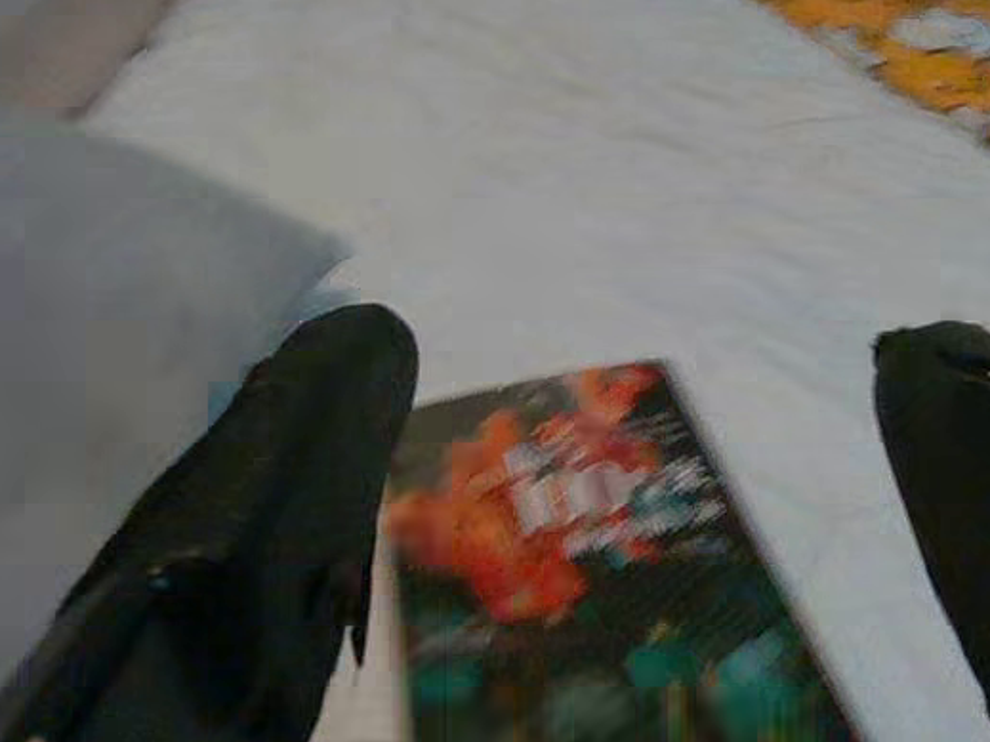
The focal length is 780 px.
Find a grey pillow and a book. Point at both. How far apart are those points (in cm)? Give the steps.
Grey pillow: at (126, 285), depth ≈ 25.2 cm
Book: at (588, 594), depth ≈ 28.5 cm
Gap across the image ≈ 18.8 cm
Depth gap = 28.5 - 25.2 = 3.3 cm
Straight-line distance = sqrt(gap across the image^2 + depth gap^2) = sqrt(18.8^2 + 3.3^2) = 19.1 cm
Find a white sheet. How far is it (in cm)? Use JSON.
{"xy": [577, 166], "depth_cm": 59.3}
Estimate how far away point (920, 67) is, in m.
0.79
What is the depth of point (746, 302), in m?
0.47
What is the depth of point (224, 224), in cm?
31.7
